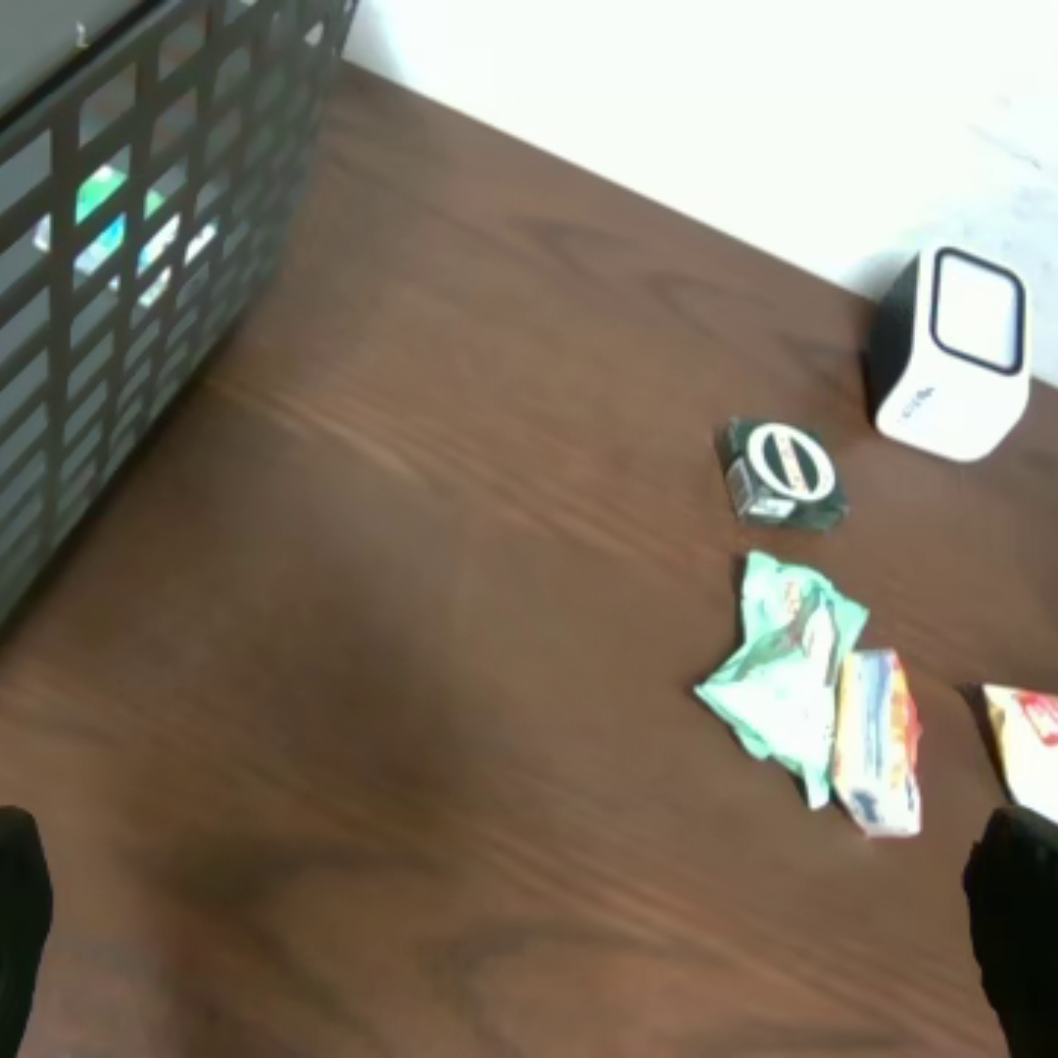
Which side, right or left, should the arm veer to avoid clipping the snack bag seen at column 877, row 733?
left
If this photo were rotated 90 degrees clockwise, would the snack bag seen at column 877, row 733 end up nearer the bottom or top?
bottom
